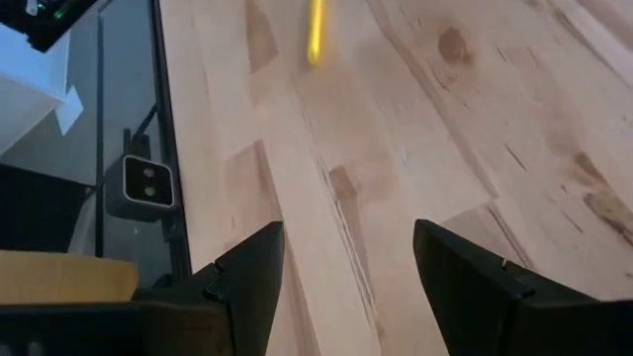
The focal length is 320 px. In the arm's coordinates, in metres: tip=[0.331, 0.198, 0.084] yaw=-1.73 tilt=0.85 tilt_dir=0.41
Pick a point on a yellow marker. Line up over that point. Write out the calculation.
Yellow marker: at (315, 23)
Spot straight below the gripper: (425, 254)
Error right in the picture ≈ -0.066 m
Error up in the picture ≈ 0.187 m
Picture right, in the arm's axes = (cos(yaw), sin(yaw)) = (cos(-1.73), sin(-1.73)) = (-0.159, -0.987)
Picture up, in the arm's axes = (-sin(yaw), cos(yaw)) = (0.987, -0.159)
Move = error right · picture right + error up · picture up = -0.066 · (-0.159, -0.987) + 0.187 · (0.987, -0.159) = (0.195, 0.035) m
New position = tip + move = (0.331, 0.198) + (0.195, 0.035) = (0.526, 0.233) m
Distance to move = √(0.195² + 0.035²) = 0.198 m
Lined up before moving (within 0.02 m)? 0.198 ≥ 0.02, so no
